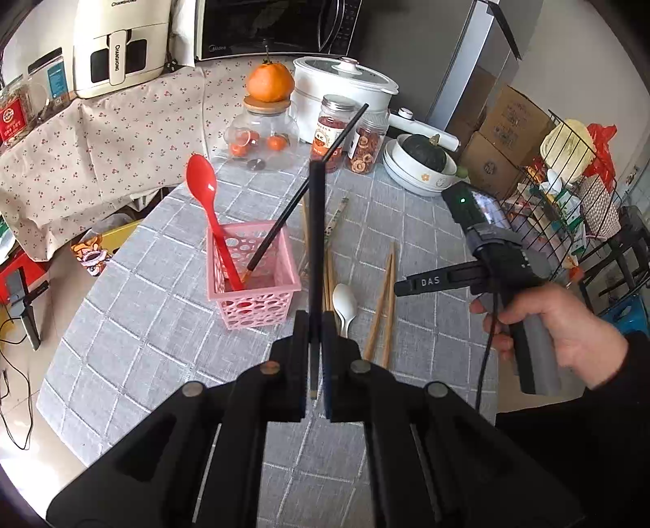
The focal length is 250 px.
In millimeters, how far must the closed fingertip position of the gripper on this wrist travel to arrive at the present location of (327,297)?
179

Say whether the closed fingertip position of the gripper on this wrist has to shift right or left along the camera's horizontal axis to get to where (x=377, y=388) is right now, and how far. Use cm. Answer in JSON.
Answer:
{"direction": "right", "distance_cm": 1.9}

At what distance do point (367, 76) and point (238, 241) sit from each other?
464 millimetres

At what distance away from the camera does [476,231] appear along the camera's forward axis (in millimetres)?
180

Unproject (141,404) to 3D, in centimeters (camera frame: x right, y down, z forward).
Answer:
(-18.6, 16.1, 18.7)

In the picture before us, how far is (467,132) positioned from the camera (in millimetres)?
908

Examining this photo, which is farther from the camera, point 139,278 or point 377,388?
point 139,278

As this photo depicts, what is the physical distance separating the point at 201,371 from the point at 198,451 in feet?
0.714

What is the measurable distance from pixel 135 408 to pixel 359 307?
303 millimetres

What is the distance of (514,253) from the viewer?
146 mm

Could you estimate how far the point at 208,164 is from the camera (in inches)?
7.59

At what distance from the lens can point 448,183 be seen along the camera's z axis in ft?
1.496

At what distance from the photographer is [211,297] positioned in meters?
0.182

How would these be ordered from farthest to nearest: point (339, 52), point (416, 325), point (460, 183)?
point (339, 52), point (416, 325), point (460, 183)

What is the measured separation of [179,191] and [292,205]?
0.263 metres

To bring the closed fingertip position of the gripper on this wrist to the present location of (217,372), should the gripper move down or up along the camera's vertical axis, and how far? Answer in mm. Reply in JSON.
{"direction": "down", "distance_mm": 90}

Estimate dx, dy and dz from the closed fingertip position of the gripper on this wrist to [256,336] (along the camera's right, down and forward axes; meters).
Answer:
(-0.064, 0.056, 0.136)

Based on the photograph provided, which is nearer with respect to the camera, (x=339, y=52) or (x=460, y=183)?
(x=460, y=183)

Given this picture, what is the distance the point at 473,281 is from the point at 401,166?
0.355 metres

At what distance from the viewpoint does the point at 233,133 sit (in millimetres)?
395

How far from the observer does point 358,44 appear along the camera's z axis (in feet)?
2.145

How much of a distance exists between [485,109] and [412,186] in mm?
857

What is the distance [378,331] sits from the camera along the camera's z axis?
297 mm

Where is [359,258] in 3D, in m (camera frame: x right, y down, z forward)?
(0.066, 0.004, 0.361)

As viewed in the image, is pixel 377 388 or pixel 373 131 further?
pixel 373 131

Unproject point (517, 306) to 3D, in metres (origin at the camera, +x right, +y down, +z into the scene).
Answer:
(0.163, 0.040, 0.148)

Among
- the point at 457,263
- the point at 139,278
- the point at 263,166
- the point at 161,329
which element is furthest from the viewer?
the point at 263,166
